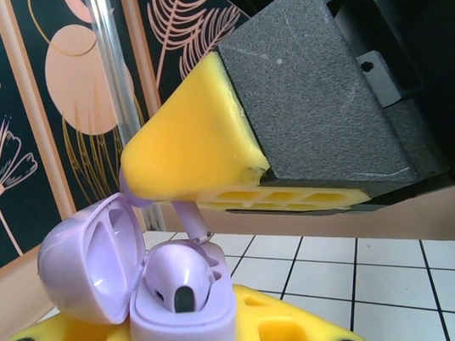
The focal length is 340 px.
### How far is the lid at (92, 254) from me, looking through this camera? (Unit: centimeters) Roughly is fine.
Close to 7 centimeters.

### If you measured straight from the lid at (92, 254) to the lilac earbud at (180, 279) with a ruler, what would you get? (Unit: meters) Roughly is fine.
Straight line: 0.02 meters.

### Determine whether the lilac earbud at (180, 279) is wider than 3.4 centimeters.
No.

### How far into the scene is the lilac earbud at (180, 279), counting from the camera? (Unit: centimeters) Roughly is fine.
Depth: 6 centimeters.

